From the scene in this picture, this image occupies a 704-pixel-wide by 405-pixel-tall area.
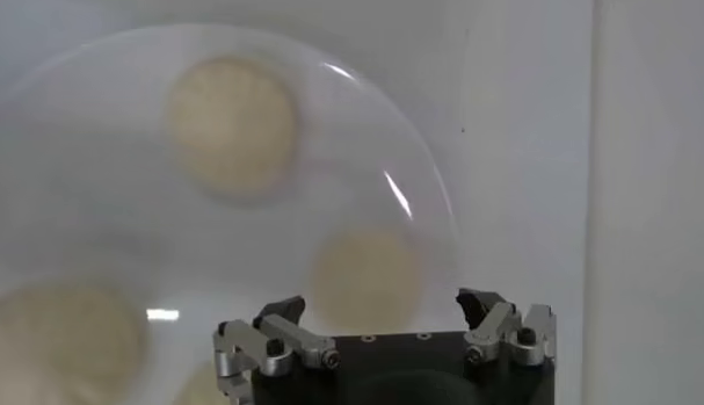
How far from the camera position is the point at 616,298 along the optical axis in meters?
0.372

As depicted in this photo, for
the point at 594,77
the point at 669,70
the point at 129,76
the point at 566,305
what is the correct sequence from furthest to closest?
the point at 669,70, the point at 594,77, the point at 566,305, the point at 129,76

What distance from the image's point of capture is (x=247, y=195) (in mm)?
263

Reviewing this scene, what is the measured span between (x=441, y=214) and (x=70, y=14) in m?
0.286

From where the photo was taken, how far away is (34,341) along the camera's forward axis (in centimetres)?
21.5

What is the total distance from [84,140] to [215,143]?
0.237ft

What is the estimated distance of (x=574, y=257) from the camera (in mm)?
364

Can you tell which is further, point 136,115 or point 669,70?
point 669,70

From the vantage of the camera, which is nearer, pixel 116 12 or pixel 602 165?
pixel 116 12

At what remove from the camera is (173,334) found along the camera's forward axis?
0.788ft

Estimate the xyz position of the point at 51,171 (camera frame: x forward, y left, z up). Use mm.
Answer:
(221, 171, 18)

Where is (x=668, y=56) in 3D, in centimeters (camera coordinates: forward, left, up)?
(43.1, -36.6, 16.9)

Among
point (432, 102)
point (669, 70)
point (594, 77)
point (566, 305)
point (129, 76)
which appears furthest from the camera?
point (669, 70)

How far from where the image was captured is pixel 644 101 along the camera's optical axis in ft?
1.355

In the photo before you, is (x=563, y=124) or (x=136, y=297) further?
(x=563, y=124)

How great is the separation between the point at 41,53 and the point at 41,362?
18.0 centimetres

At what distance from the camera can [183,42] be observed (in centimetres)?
24.1

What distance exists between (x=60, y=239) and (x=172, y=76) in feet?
0.382

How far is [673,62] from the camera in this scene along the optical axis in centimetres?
43.2

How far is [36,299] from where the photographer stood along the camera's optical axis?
0.711 ft

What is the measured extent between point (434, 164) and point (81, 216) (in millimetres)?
241

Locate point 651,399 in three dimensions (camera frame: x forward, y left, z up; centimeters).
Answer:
(37.4, -30.7, -20.2)

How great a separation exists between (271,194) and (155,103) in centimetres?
9.1
